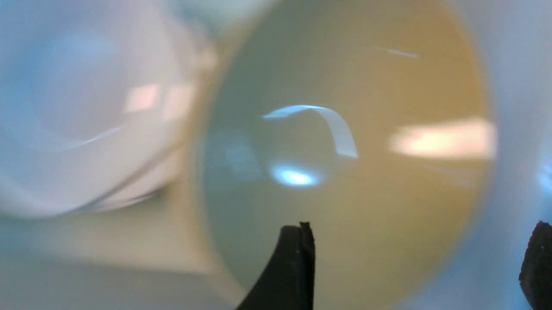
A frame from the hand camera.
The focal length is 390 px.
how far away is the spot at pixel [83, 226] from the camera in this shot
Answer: 10.7 in
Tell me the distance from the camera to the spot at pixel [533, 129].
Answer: 12.1 in
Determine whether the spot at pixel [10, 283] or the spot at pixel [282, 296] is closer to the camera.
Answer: The spot at pixel [282, 296]
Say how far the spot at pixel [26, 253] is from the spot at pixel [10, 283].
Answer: 0.9 in
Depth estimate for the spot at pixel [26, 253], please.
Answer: 10.3 in
